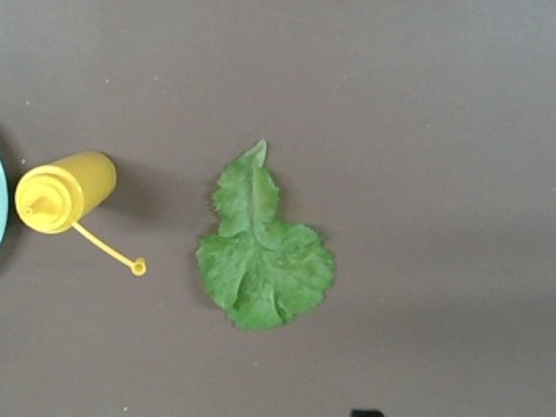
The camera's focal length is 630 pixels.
the spot at pixel 8,141 camera depth: 54.0 centimeters
straight-line distance the spot at pixel 72,101 to the spot at pixel 57,335: 22.0 centimeters
depth reading for the spot at pixel 72,101: 53.7 centimeters
the spot at pixel 527,138 camera depth: 57.4 centimeters
the spot at pixel 57,335 depth: 57.7 centimeters
measured depth of the spot at pixel 21,107: 53.5 centimeters
the spot at pixel 495,395 z distance from camera: 61.8 centimeters
lens-to-spot at pixel 538,255 distance: 59.4 centimeters
